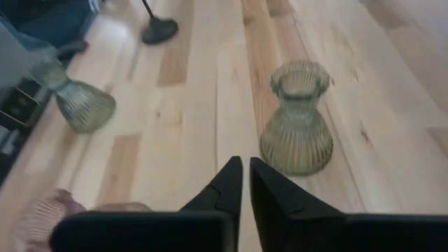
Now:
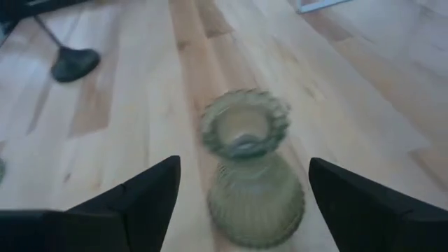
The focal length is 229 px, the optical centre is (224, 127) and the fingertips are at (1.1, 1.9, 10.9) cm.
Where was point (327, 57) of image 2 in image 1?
[376, 43]
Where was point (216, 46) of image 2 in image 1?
[277, 25]
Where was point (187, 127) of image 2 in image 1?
[249, 89]
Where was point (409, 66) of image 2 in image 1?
out of view
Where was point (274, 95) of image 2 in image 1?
[323, 67]
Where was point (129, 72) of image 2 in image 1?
[201, 41]
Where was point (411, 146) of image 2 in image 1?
[430, 124]
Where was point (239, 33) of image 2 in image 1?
[299, 14]
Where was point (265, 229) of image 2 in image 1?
[300, 163]
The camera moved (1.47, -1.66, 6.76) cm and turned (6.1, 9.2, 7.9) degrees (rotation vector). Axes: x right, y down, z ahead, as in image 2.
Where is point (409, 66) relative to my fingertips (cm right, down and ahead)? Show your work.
In image 1: out of view, so can't triangulate
Depth by eye ≈ 22.1 cm
Right of the camera ≈ 18.1 cm
Down from the camera ≈ -6.0 cm
From the fingertips = (right, down, depth) - fingertips = (18.1, -6.0, 22.1) - (1.1, 1.9, 10.9) = (17.0, -7.9, 11.2) cm
Between the fingers? no
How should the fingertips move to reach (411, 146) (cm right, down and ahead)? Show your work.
In image 1: (430, 124)
Lens distortion: small
With the camera's turn undone = (430, 124) rotated by (-6.1, -9.2, -7.9) degrees = (371, 125)
Parallax in x = 371 - 411 = -40 px
Pixels from centre = 371 - 224 = 147 px
Depth = (focal length × move right - pixels from centre × move ahead) / parallax = (229 × 1.47 - 147 × 6.76) / (-40) = (336.63 - 993.72) / (-40) = -657.09 / (-40) = 16.4 cm
Right of the camera ≈ 13.6 cm
Down from the camera ≈ 1.4 cm
From the fingertips = (right, down, depth) - fingertips = (13.6, 1.4, 16.4) - (1.1, 1.9, 10.9) = (12.5, -0.5, 5.5) cm
Between the fingers? no
